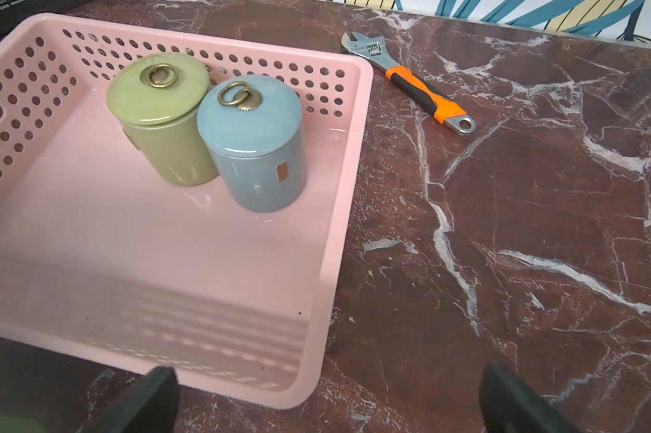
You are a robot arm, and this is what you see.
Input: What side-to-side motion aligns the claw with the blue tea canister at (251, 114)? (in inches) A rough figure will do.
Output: left 2 in
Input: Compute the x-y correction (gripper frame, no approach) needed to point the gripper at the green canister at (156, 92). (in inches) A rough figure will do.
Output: left 5 in, then up 2 in
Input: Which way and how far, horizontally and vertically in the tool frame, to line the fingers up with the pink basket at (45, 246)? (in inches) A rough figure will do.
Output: left 10 in, then down 3 in
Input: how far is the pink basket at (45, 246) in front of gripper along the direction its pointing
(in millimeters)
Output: 173 mm
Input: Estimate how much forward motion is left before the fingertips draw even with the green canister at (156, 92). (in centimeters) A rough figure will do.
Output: 19 cm
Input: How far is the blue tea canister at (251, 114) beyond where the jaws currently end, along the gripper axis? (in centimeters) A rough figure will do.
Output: 17 cm
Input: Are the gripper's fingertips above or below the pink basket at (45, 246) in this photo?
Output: below
